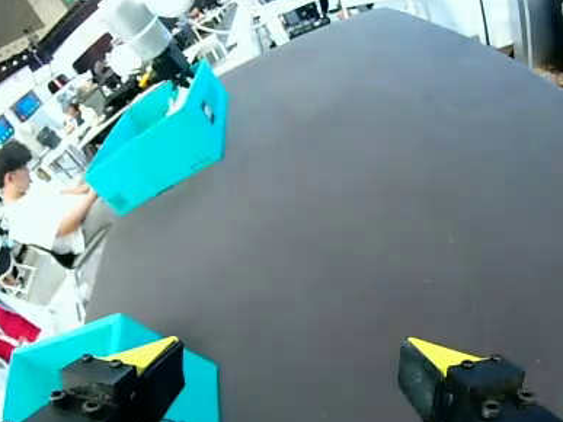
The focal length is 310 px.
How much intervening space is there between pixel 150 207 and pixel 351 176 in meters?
0.44

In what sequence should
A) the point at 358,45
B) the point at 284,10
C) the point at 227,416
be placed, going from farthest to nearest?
the point at 284,10, the point at 358,45, the point at 227,416

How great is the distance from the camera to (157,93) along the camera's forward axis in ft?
2.75

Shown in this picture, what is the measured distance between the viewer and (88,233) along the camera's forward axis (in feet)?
4.59

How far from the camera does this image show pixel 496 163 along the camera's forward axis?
0.32 metres

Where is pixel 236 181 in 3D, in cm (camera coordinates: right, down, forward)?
(-7.9, -5.2, 53.5)

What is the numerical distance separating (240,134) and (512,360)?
621 mm

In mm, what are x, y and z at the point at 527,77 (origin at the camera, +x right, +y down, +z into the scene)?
(442, -252, 388)

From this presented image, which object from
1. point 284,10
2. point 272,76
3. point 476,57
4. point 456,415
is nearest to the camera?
point 456,415

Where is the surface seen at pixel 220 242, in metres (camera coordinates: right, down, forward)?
(-0.091, 0.046, 0.450)

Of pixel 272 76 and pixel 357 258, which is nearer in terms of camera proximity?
pixel 357 258

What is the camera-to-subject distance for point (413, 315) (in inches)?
10.19

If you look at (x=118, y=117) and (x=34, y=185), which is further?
(x=118, y=117)

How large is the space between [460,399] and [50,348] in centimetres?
39.7

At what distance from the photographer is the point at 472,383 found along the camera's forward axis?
0.193 ft

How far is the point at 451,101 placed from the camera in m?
0.43

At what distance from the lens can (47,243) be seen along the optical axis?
123.7 centimetres

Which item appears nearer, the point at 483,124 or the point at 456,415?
the point at 456,415

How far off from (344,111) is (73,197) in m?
1.58

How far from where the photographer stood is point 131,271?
0.51 m

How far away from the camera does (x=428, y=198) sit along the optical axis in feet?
1.10

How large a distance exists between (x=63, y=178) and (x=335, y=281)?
4.57m

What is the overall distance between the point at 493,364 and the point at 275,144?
0.53m
